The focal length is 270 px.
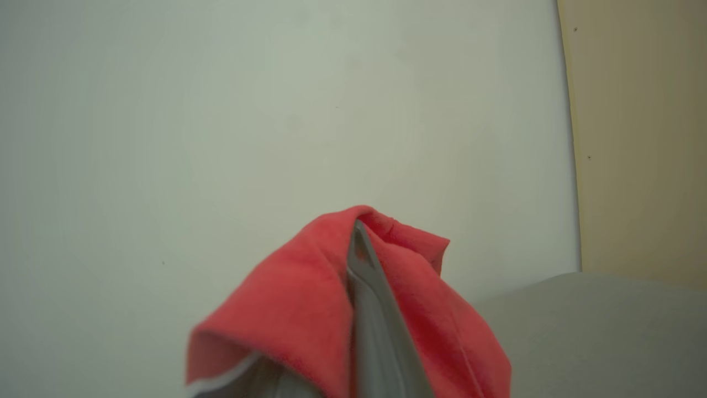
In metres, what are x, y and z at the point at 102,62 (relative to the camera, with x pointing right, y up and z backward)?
(-0.554, 0.303, -0.566)

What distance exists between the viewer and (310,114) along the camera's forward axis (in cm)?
73.1

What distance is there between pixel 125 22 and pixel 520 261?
1.374 meters

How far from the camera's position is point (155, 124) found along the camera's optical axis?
2.004 ft

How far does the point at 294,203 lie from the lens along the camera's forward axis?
722 mm

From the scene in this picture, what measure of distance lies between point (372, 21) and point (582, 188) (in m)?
0.999

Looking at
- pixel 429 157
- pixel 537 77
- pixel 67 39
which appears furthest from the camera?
pixel 537 77

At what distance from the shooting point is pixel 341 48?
751mm

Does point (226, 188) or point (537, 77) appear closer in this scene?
point (226, 188)

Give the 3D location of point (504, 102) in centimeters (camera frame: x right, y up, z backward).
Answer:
(55.7, 35.0, -96.3)

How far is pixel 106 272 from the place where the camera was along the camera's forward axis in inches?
22.76

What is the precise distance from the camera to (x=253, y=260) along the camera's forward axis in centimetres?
68.4

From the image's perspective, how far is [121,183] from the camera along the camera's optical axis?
1.935 feet

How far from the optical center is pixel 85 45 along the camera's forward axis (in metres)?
0.553

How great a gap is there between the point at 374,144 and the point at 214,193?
0.455m

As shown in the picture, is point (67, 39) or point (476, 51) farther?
point (476, 51)

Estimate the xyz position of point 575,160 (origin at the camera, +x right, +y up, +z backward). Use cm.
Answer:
(88.5, 15.1, -102.7)

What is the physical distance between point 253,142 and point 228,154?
6.8cm

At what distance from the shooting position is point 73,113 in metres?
0.555

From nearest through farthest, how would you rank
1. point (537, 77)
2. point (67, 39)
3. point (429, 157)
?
point (67, 39) → point (429, 157) → point (537, 77)

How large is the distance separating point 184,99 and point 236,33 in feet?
0.686

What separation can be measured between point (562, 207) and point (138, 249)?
4.711 feet

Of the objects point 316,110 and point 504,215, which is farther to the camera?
point 504,215
